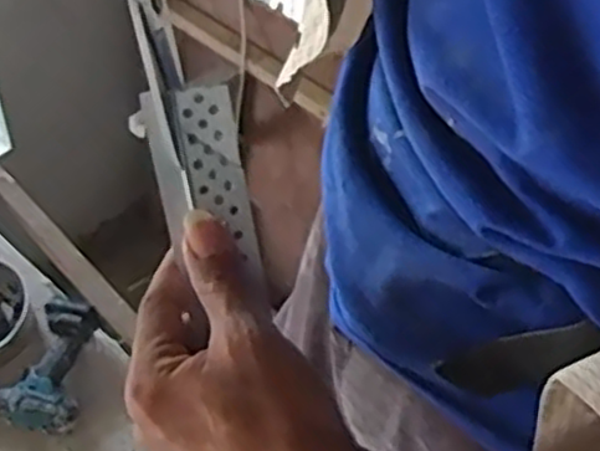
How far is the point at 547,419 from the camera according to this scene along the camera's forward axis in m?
0.300

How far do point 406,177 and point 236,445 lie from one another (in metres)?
0.127

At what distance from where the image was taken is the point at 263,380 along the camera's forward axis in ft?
1.020

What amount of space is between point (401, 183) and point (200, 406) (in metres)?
0.122

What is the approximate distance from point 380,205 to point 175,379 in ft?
0.359

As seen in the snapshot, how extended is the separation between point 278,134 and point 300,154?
93mm

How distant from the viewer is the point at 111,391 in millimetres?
1353

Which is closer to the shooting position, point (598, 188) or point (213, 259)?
point (598, 188)

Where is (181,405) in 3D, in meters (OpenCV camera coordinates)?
(-0.045, 0.069, 0.315)

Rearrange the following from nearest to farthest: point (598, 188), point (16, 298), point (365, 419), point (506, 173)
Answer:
1. point (598, 188)
2. point (506, 173)
3. point (365, 419)
4. point (16, 298)

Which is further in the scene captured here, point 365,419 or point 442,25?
point 365,419

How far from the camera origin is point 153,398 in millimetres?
321

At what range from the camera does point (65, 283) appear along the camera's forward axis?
170.8cm

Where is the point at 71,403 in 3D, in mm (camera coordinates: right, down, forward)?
(-350, 272, 1264)

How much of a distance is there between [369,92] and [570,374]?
0.157 metres

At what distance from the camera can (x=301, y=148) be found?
8.595ft

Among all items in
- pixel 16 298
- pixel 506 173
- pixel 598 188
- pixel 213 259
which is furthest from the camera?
pixel 16 298

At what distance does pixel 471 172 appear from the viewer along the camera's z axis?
299 mm

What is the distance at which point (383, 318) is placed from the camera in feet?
1.163

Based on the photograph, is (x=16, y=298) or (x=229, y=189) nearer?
(x=229, y=189)

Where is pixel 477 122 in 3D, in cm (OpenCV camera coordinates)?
(5.9, -3.4, 28.1)

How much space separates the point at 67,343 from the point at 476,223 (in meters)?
1.139

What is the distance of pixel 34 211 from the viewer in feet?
5.931
